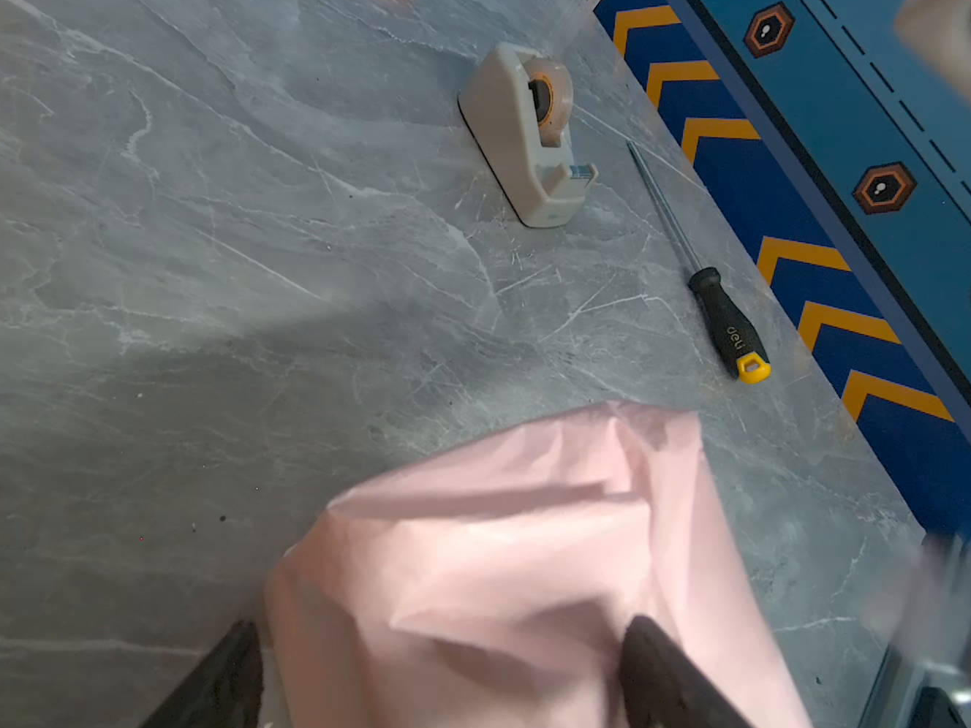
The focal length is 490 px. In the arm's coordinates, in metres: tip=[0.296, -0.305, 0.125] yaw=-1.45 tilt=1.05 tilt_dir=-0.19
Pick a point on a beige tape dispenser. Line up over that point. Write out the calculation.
Beige tape dispenser: pixel (516, 96)
Where the gripper would land: (439, 651)
Error right in the picture ≈ 0.097 m
Error up in the picture ≈ 0.311 m
Picture right, in the arm's axes = (cos(yaw), sin(yaw)) = (cos(-1.45), sin(-1.45)) = (0.121, -0.993)
Picture up, in the arm's axes = (-sin(yaw), cos(yaw)) = (0.993, 0.121)
Move = error right × picture right + error up × picture up = 0.097 × (0.121, -0.993) + 0.311 × (0.993, 0.121) = (0.321, -0.059) m
Goal = tip + move = (0.296, -0.305) + (0.321, -0.059) = (0.617, -0.364) m
Distance to move = √(0.321² + (-0.059)²) = 0.326 m
Lined up before moving (within 0.02 m)? 0.326 ≥ 0.02, so no
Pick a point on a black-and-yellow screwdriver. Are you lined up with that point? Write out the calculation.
Black-and-yellow screwdriver: pixel (731, 328)
Where the gripper would land: (439, 651)
Error right in the picture ≈ 0.319 m
Error up in the picture ≈ 0.216 m
Picture right, in the arm's axes = (cos(yaw), sin(yaw)) = (cos(-1.45), sin(-1.45)) = (0.121, -0.993)
Picture up, in the arm's axes = (-sin(yaw), cos(yaw)) = (0.993, 0.121)
Move = error right × picture right + error up × picture up = 0.319 × (0.121, -0.993) + 0.216 × (0.993, 0.121) = (0.253, -0.291) m
Goal = tip + move = (0.296, -0.305) + (0.253, -0.291) = (0.549, -0.596) m
Distance to move = √(0.253² + (-0.291)²) = 0.386 m
Lined up (within 0.02 m)? 0.386 ≥ 0.02, so no
